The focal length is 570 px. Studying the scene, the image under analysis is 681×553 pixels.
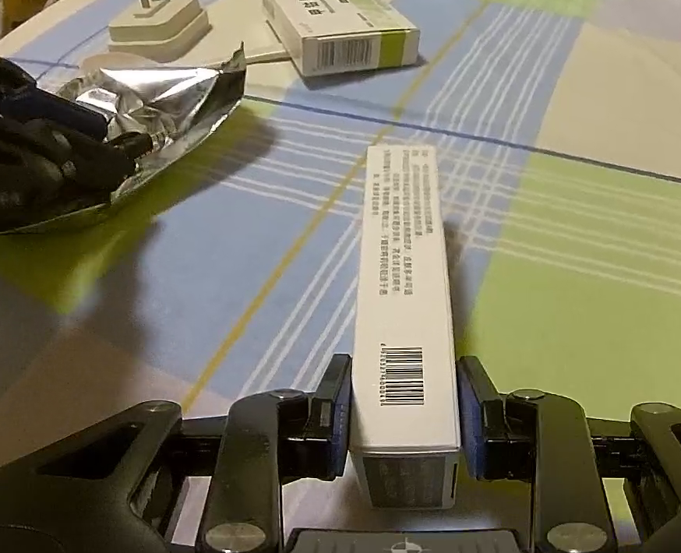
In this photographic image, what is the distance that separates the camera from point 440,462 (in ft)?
0.383

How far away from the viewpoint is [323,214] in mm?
248

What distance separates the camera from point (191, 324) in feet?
0.697

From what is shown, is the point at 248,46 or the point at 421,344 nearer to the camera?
the point at 421,344

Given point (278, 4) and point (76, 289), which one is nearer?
point (76, 289)

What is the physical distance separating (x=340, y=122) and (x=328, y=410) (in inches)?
8.50

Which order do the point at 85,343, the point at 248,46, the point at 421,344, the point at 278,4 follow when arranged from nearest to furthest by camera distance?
1. the point at 421,344
2. the point at 85,343
3. the point at 278,4
4. the point at 248,46

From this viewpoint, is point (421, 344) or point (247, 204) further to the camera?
point (247, 204)

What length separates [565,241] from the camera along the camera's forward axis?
0.729 feet

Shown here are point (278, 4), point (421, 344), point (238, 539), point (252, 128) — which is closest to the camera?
point (238, 539)

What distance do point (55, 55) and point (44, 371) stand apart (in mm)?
320

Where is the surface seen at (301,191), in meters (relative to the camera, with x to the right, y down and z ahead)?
(-0.018, -0.038, 0.261)

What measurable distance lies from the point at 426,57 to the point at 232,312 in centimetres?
21.1

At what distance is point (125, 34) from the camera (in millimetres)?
364

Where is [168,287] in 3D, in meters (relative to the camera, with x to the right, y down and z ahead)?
(-0.069, 0.005, 0.227)

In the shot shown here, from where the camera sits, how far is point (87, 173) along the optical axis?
0.207 metres

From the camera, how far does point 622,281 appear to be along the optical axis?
0.205 meters

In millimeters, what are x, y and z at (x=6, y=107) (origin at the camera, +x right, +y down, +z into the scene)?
(-129, -61, 190)

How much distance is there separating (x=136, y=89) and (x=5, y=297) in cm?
11.5

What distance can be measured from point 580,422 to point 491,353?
0.107 metres

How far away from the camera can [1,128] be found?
0.153 m

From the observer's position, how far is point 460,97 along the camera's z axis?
301 millimetres

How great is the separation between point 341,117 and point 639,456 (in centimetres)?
25.0
